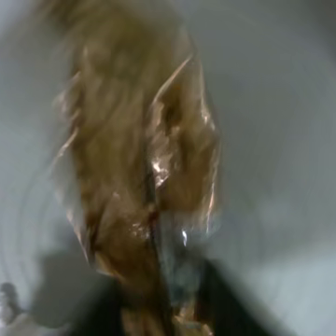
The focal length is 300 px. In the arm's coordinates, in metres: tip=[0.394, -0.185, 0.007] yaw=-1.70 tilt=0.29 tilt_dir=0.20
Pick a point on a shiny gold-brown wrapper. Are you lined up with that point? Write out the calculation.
Shiny gold-brown wrapper: pixel (143, 168)
Where the gripper would land: (168, 276)
Error right in the picture ~ -0.007 m
Error up in the picture ~ 0.034 m
Picture right, in the arm's axes = (cos(yaw), sin(yaw)) = (cos(-1.70), sin(-1.70)) = (-0.129, -0.992)
Picture up, in the arm's axes = (-sin(yaw), cos(yaw)) = (0.992, -0.129)
Move = error right * picture right + error up * picture up = -0.007 * (-0.129, -0.992) + 0.034 * (0.992, -0.129) = (0.035, 0.003) m
New position = tip + move = (0.394, -0.185) + (0.035, 0.003) = (0.429, -0.182) m
Distance to move = sqrt(0.035**2 + 0.003**2) = 0.035 m
Lined up (within 0.02 m)? 0.035 >= 0.02, so no
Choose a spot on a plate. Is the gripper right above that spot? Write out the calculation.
Plate: pixel (320, 140)
Where the gripper would land: (168, 276)
Error right in the picture ~ 0.045 m
Error up in the picture ~ 0.043 m
Picture right, in the arm's axes = (cos(yaw), sin(yaw)) = (cos(-1.70), sin(-1.70)) = (-0.129, -0.992)
Picture up, in the arm's axes = (-sin(yaw), cos(yaw)) = (0.992, -0.129)
Move = error right * picture right + error up * picture up = 0.045 * (-0.129, -0.992) + 0.043 * (0.992, -0.129) = (0.037, -0.050) m
New position = tip + move = (0.394, -0.185) + (0.037, -0.050) = (0.431, -0.235) m
Distance to move = sqrt(0.037**2 + (-0.050)**2) = 0.062 m
Lined up (within 0.02 m)? 0.062 >= 0.02, so no
